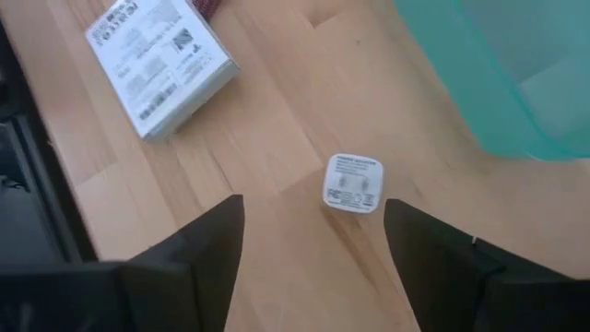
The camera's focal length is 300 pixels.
If this photo were printed and then turned round through a full circle, which side would the white printed box at pixel 157,60 be on, left or right?
(A) left
(B) right
Answer: A
The white printed box at pixel 157,60 sits toward which compass direction, east or west, if this photo was taken with the camera level and looking north?
(A) east
(B) west
Answer: B
